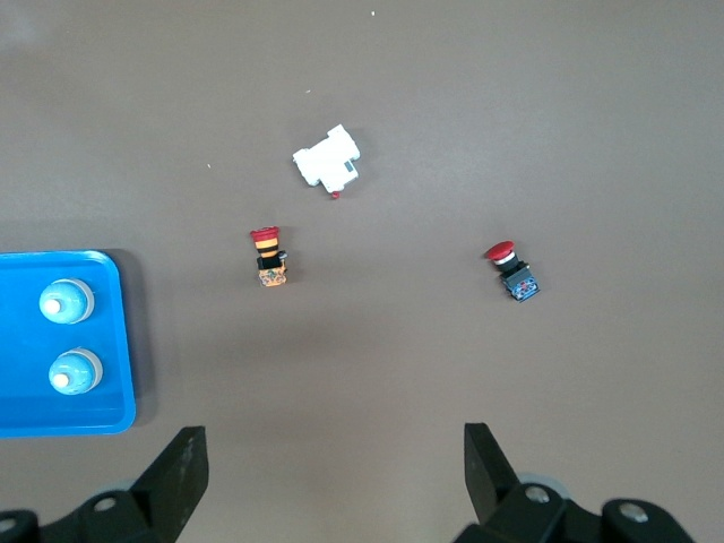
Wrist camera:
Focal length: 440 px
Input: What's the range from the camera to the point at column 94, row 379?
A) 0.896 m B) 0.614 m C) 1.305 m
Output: B) 0.614 m
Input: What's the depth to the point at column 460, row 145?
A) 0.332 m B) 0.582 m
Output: B) 0.582 m
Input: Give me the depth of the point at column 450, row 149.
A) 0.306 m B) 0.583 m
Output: B) 0.583 m
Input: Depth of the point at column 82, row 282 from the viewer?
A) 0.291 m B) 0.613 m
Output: B) 0.613 m
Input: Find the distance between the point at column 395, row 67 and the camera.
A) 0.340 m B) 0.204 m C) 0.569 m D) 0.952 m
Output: C) 0.569 m
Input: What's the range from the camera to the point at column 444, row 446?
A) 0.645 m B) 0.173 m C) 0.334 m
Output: A) 0.645 m
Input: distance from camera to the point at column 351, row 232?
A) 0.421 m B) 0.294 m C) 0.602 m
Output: C) 0.602 m
